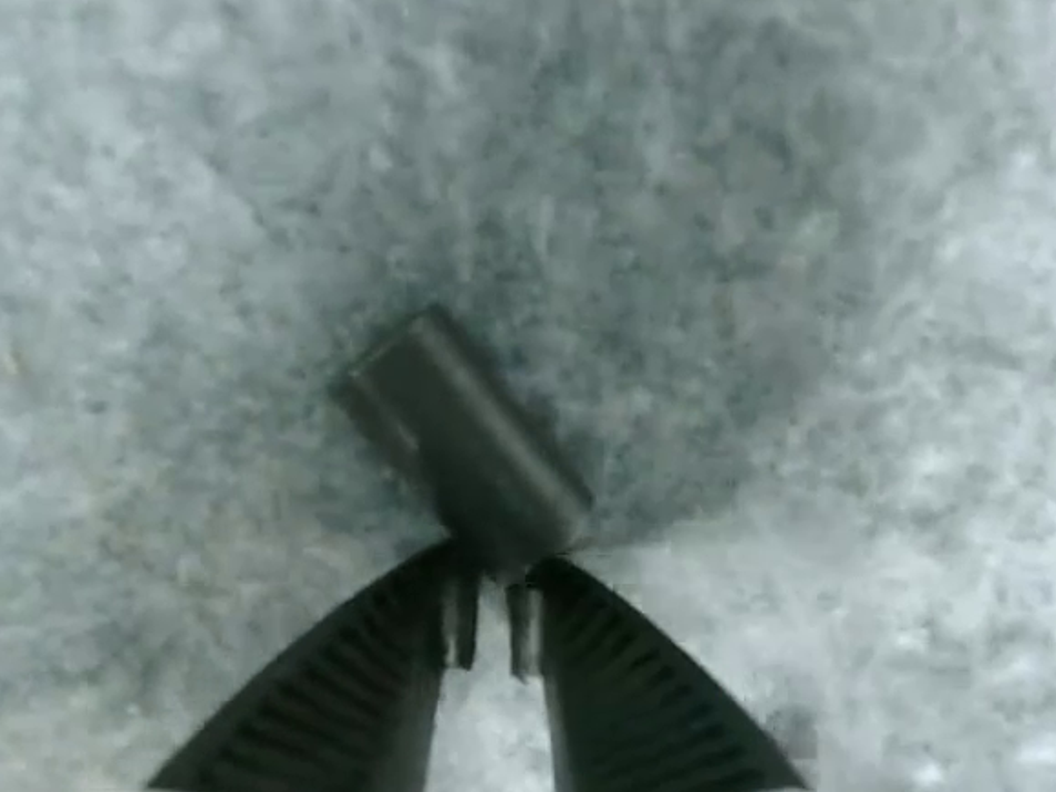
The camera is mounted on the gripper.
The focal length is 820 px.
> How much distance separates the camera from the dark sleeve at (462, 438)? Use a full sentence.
In this image, the depth of the dark sleeve at (462, 438) is roughly 0.106 m.
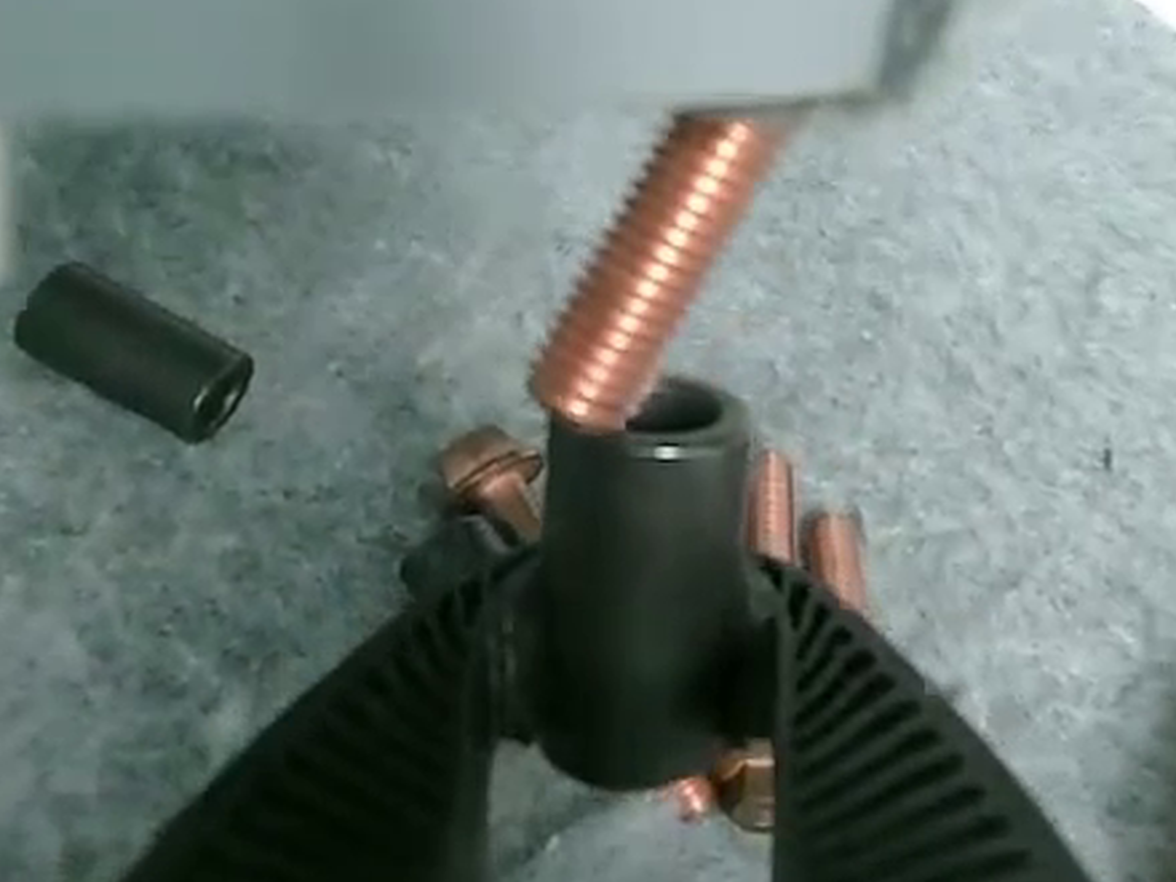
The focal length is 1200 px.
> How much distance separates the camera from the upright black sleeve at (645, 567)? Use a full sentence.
In this image, the depth of the upright black sleeve at (645, 567) is roughly 0.112 m.
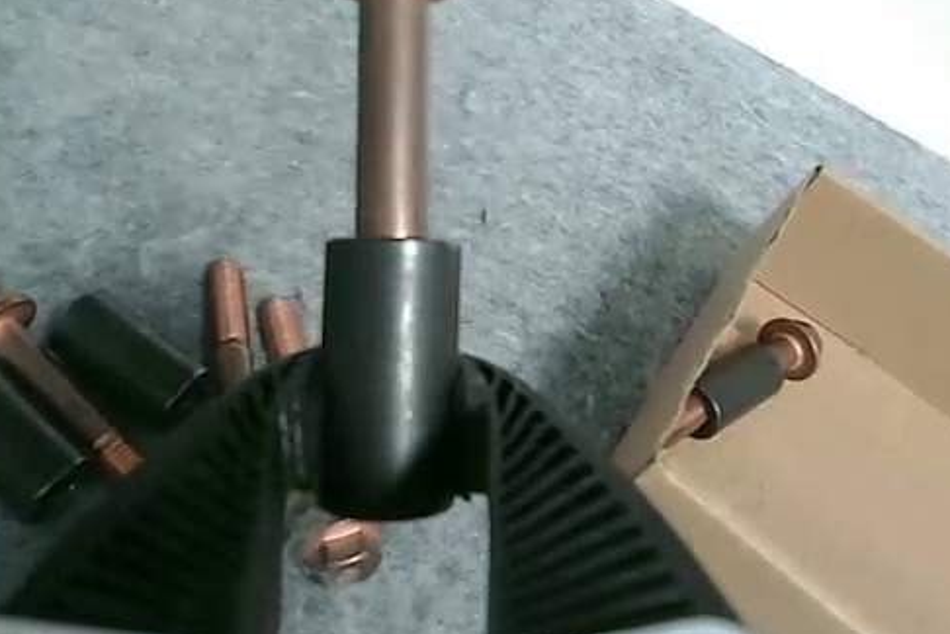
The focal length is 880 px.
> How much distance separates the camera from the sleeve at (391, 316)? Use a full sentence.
In this image, the depth of the sleeve at (391, 316) is roughly 0.113 m.
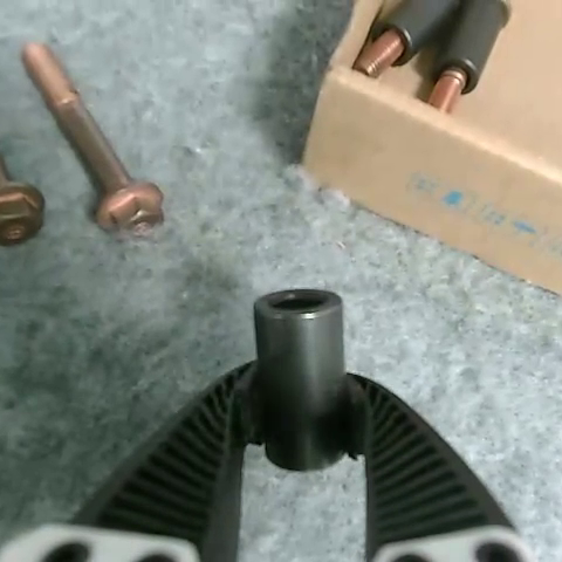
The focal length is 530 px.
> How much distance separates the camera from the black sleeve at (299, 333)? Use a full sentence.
In this image, the depth of the black sleeve at (299, 333) is roughly 0.108 m.
